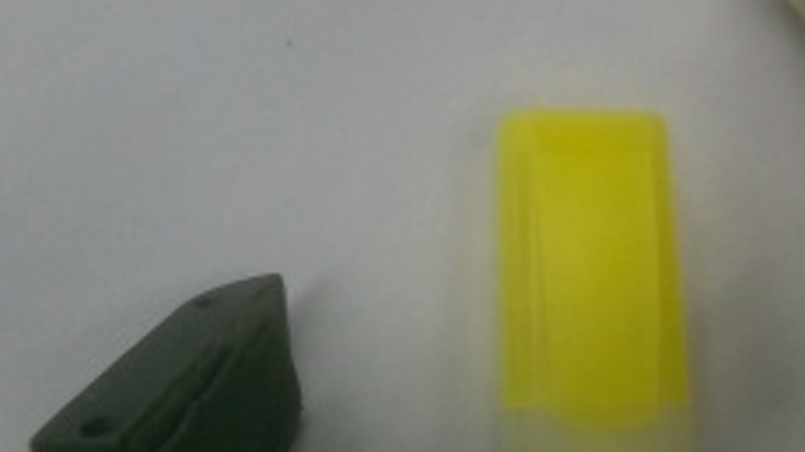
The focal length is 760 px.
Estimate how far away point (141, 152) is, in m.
0.108
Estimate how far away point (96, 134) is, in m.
0.108
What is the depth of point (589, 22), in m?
0.120
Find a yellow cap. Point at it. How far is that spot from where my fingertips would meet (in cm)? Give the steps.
Where the fingertips would meet: at (576, 320), depth ~ 11.4 cm
Yellow cap: at (589, 278), depth ~ 9.7 cm
Ahead = object depth - fingertip depth = 9.7 - 11.4 = -1.7 cm
Right of the fingertips ~ 0.0 cm
Down from the fingertips ~ -0.6 cm
Total distance = sqrt(ahead**2 + right**2 + down**2) = sqrt((-1.7)**2 + 0.0**2 + (-0.6)**2) = 1.8 cm
